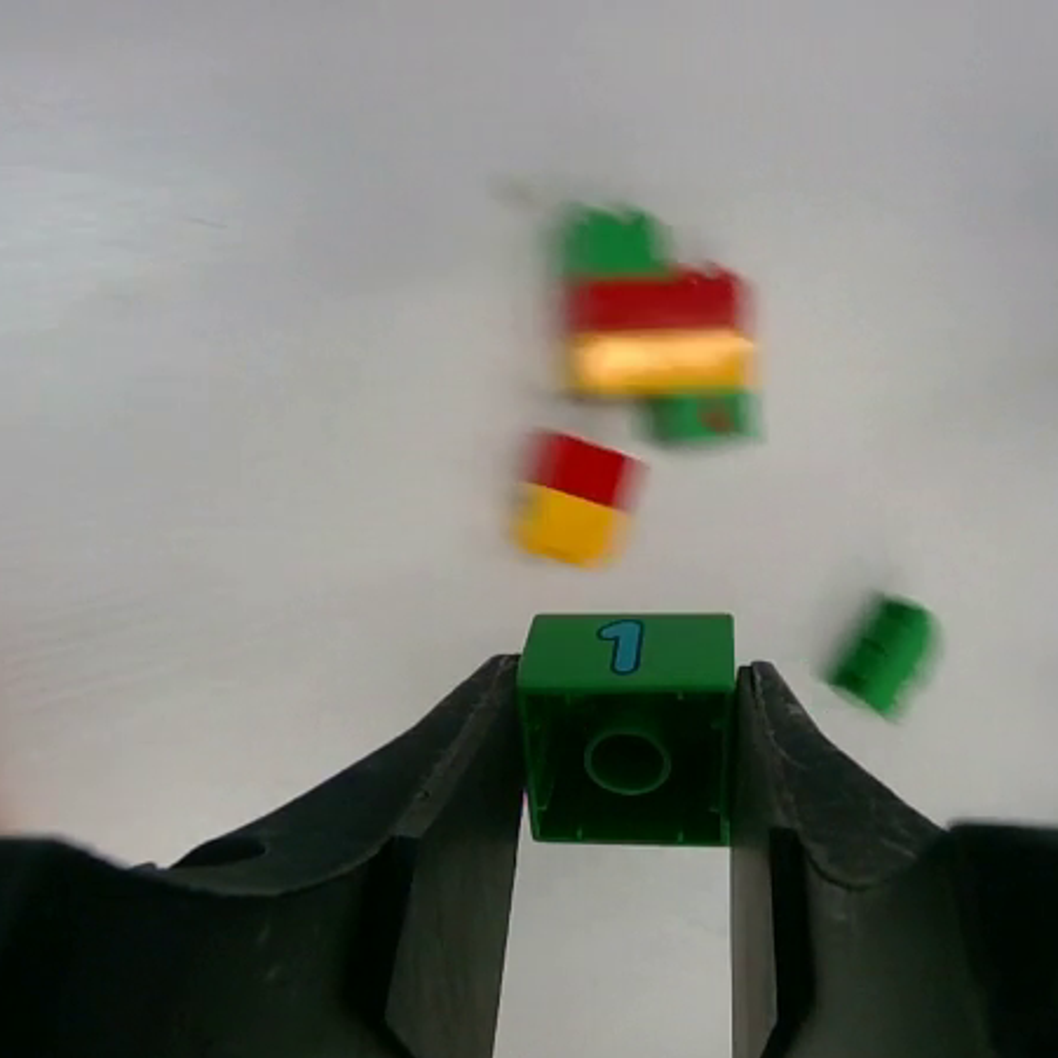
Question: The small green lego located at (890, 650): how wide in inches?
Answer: 1.3 in.

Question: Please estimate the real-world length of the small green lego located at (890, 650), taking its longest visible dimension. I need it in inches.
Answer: 1.9 in.

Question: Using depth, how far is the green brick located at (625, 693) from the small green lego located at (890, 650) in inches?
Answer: 10.9 in.

